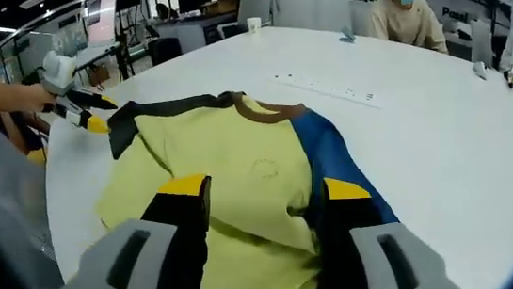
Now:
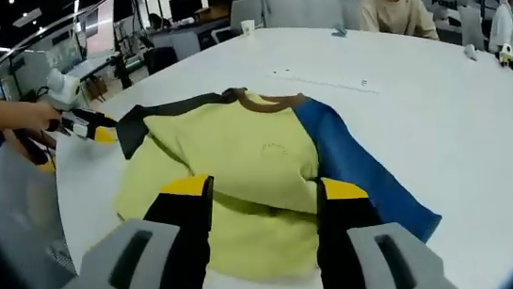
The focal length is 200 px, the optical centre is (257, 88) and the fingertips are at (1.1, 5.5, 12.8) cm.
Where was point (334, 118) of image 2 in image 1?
[334, 135]
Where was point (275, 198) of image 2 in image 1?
[259, 225]
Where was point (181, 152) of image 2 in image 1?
[167, 158]
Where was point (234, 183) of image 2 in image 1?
[219, 201]
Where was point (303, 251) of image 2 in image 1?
[285, 284]
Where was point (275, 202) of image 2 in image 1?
[259, 231]
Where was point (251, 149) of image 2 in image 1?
[242, 163]
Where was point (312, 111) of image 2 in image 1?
[312, 126]
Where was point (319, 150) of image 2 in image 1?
[314, 172]
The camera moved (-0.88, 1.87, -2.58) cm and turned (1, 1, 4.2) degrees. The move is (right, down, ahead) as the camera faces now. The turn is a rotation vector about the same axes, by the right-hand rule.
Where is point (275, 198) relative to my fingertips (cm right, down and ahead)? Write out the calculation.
In image 1: (259, 225)
Lens distortion: too large to triangulate
Depth ≈ 15.7 cm
Right of the camera ≈ 1.6 cm
Down from the camera ≈ 9.7 cm
Offset = (right, down, depth) - fingertips = (1.6, 9.7, 15.7) - (1.1, 5.5, 12.8) = (0.5, 4.2, 2.9) cm
Between the fingers? no
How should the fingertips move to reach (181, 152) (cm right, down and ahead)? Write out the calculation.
In image 1: (167, 158)
Lens distortion: too large to triangulate
Depth ≈ 27.1 cm
Right of the camera ≈ -11.4 cm
Down from the camera ≈ 9.4 cm
Offset = (right, down, depth) - fingertips = (-11.4, 9.4, 27.1) - (1.1, 5.5, 12.8) = (-12.5, 3.9, 14.3) cm
Between the fingers? no
